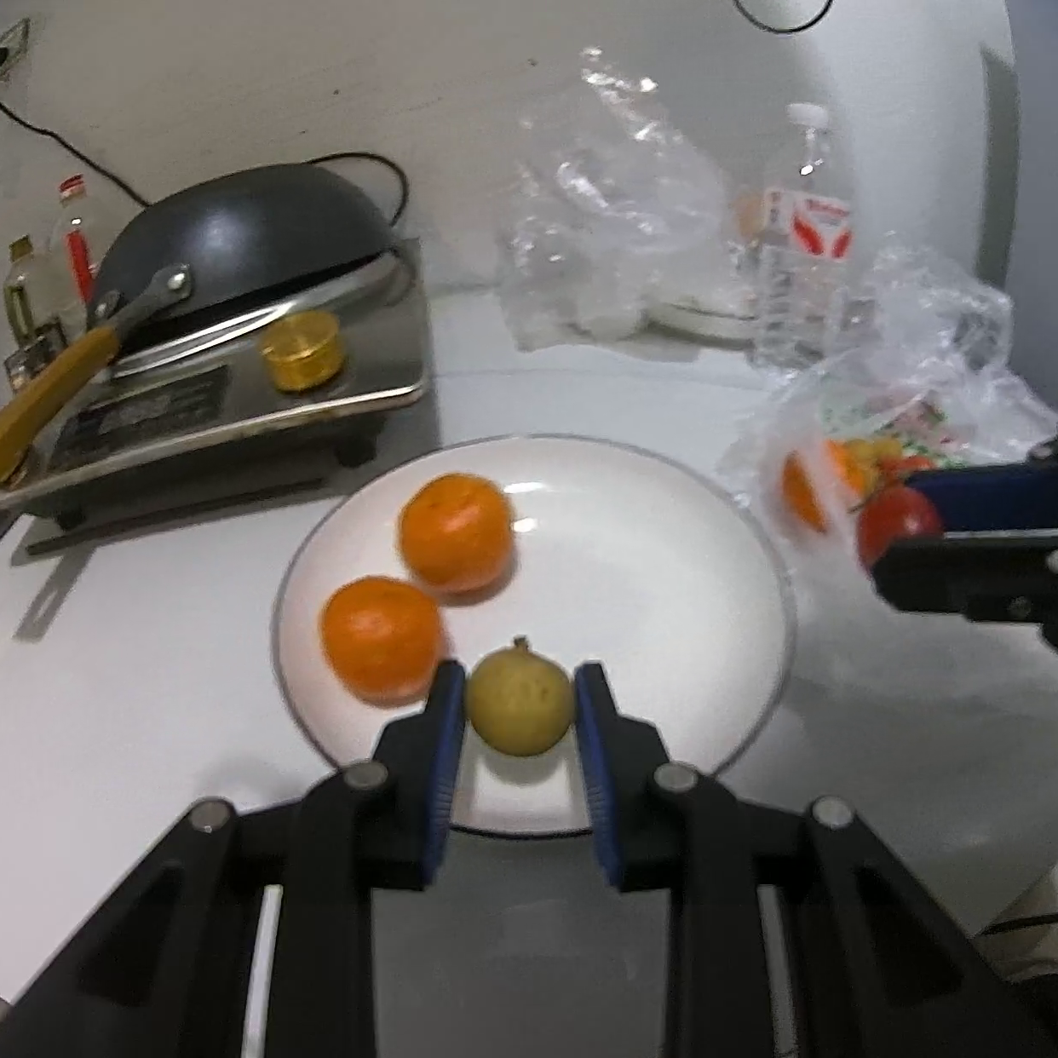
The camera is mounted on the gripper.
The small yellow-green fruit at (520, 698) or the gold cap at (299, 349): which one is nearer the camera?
small yellow-green fruit
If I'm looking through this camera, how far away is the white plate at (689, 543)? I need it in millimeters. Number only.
204
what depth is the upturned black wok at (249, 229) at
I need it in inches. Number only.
11.3
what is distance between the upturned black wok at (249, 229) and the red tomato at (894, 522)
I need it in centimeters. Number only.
40.3
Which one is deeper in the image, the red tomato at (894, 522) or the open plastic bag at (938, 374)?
open plastic bag
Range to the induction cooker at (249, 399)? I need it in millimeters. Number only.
220
